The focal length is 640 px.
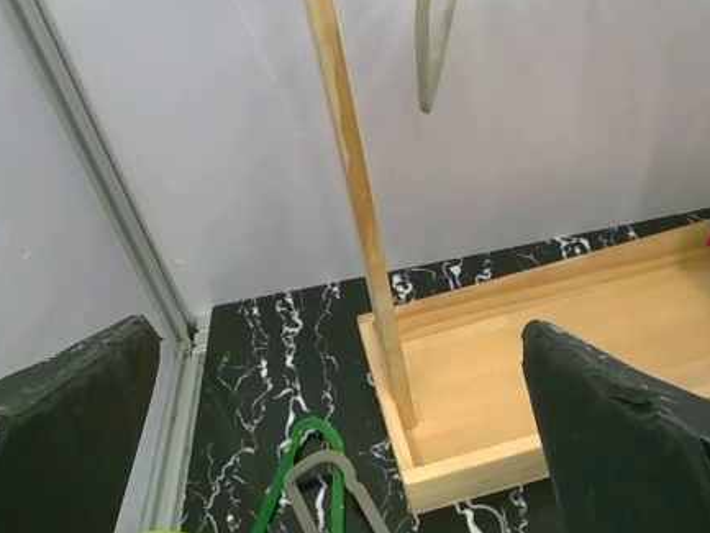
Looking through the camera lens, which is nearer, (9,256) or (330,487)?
(9,256)

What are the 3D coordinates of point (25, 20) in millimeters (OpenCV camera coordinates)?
(-335, -250, 634)

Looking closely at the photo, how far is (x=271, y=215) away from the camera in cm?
82.9

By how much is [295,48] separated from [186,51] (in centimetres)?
12.0

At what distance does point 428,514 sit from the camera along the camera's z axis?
61.0 centimetres

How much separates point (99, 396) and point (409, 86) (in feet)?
2.200

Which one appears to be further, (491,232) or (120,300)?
(491,232)

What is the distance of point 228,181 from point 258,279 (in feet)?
0.535

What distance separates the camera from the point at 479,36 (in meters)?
0.705

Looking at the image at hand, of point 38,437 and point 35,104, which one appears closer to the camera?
point 38,437

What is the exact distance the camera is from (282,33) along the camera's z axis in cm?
68.5

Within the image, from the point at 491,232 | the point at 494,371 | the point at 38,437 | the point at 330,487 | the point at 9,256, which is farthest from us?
the point at 491,232

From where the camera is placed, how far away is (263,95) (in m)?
0.727

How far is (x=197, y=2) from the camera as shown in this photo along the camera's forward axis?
25.95 inches

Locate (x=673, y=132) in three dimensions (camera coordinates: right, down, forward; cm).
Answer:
(40.1, -17.0, 80.2)

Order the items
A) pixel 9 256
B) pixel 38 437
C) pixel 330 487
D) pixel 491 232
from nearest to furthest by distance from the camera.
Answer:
pixel 38 437, pixel 9 256, pixel 330 487, pixel 491 232

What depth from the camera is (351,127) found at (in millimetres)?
469

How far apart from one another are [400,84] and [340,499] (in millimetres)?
454

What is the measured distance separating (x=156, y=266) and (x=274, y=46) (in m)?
0.335

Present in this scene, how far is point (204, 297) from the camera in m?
0.908

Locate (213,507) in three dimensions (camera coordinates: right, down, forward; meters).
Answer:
(-0.146, 0.249, 0.662)

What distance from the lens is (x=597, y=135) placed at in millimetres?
796

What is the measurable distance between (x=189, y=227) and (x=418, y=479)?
443 mm
